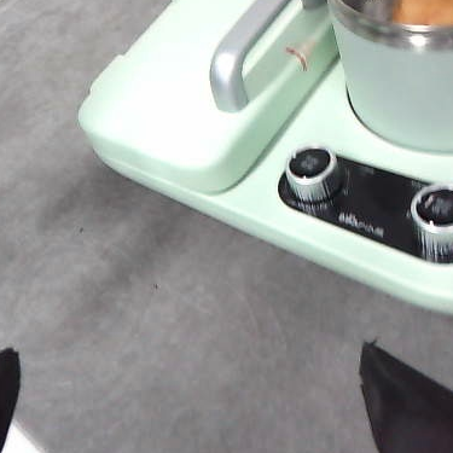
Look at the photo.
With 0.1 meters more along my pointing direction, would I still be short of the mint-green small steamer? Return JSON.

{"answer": true}

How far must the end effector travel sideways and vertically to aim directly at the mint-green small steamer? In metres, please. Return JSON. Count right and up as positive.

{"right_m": 0.007, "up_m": 0.010}

